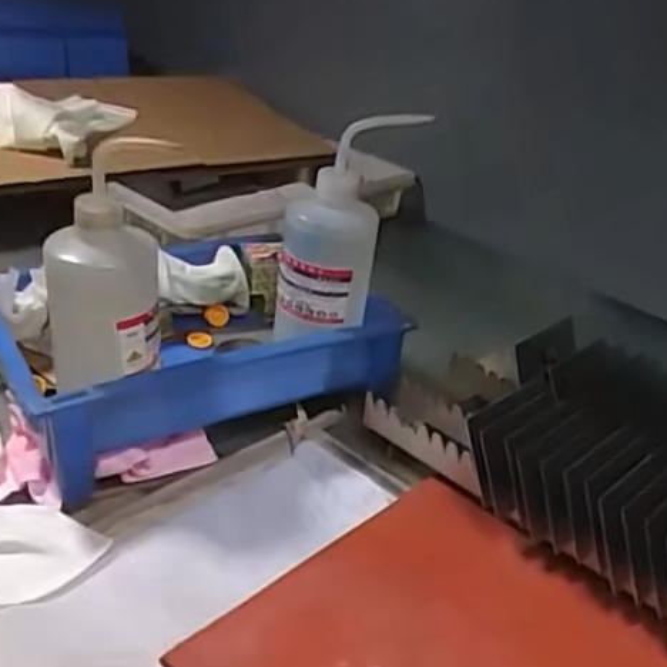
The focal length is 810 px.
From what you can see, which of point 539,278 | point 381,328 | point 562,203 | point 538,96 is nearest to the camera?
point 538,96

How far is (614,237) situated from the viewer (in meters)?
0.81

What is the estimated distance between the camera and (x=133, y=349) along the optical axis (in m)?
0.54

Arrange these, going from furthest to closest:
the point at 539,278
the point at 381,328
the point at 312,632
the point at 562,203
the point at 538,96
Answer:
the point at 539,278 > the point at 562,203 > the point at 381,328 > the point at 538,96 > the point at 312,632

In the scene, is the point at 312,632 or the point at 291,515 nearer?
the point at 312,632

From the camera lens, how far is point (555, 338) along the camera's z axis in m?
0.65

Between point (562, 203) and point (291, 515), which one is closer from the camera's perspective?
point (291, 515)

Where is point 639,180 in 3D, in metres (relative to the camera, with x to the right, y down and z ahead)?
(0.286, -0.143, 0.748)

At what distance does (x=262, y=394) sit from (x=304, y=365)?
0.127 ft

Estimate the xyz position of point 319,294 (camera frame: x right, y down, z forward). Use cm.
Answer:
(-1.0, -3.0, 62.9)

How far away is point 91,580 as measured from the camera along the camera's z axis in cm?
49.8

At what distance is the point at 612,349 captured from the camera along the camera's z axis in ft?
2.14

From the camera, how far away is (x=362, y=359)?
25.46 inches

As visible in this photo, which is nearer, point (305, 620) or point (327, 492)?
point (305, 620)

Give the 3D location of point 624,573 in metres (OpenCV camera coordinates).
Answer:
(0.176, 0.145, 0.487)

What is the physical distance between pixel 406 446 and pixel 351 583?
0.442 ft

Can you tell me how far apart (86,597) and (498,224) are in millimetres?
508

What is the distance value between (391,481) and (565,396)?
0.15 meters

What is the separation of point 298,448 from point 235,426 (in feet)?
0.17

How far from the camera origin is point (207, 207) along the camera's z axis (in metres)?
1.08

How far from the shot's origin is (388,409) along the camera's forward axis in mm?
619

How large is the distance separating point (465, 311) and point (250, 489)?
387 millimetres

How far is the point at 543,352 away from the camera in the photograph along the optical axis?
2.131 ft
